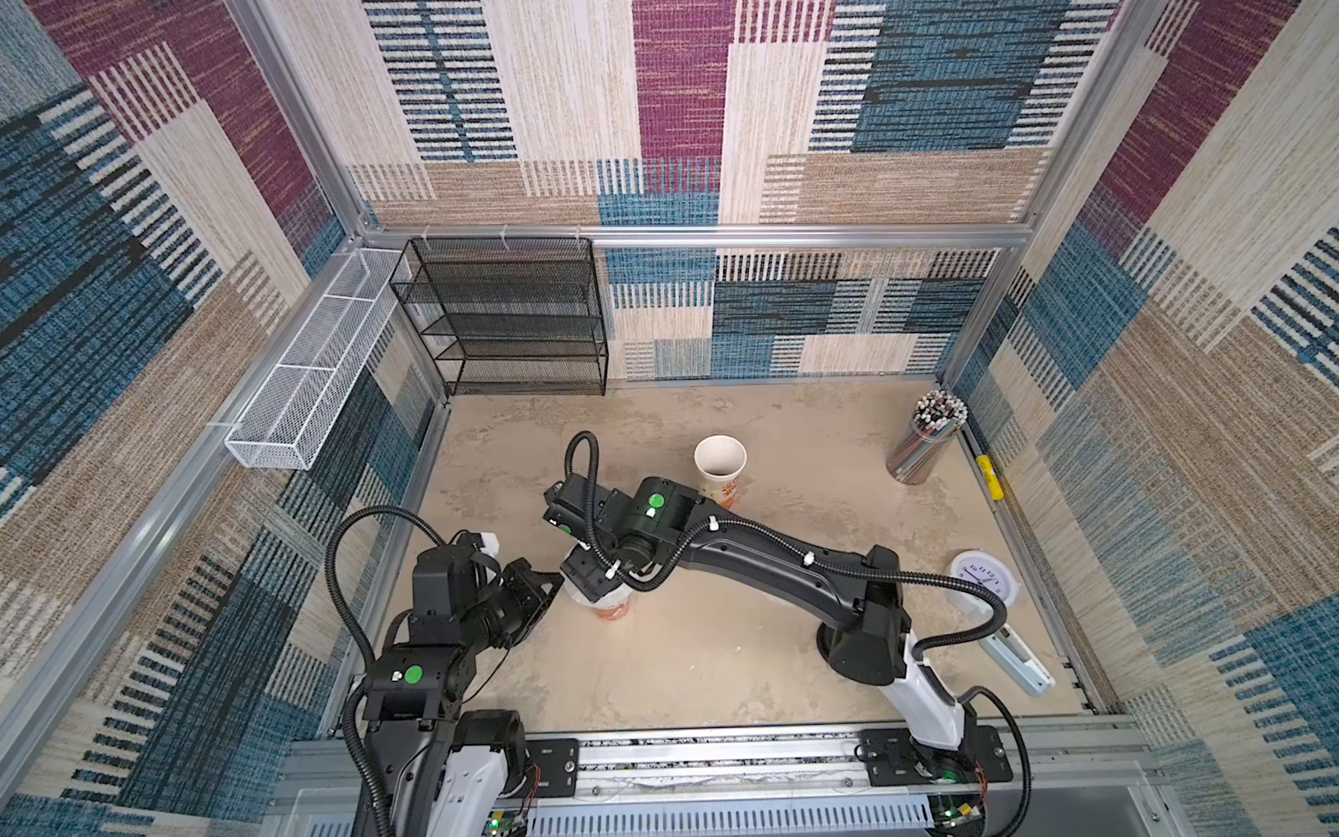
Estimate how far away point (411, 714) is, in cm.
46.9
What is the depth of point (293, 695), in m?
0.785
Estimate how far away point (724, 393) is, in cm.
122.2
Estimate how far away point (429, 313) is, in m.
1.108
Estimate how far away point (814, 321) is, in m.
1.156
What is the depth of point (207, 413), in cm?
64.9
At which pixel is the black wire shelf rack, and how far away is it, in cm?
(497, 315), 112.5 cm
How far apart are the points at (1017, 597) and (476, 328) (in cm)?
114.4
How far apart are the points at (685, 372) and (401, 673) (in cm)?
89.4
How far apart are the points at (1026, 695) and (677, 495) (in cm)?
68.3
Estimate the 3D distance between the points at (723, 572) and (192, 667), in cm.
64.1
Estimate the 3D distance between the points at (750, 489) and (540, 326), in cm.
57.0
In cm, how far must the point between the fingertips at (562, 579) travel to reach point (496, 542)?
10.4
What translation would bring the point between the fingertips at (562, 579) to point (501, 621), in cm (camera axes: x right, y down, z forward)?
-4.1, 1.2, -13.1
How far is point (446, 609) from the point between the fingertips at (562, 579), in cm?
21.9
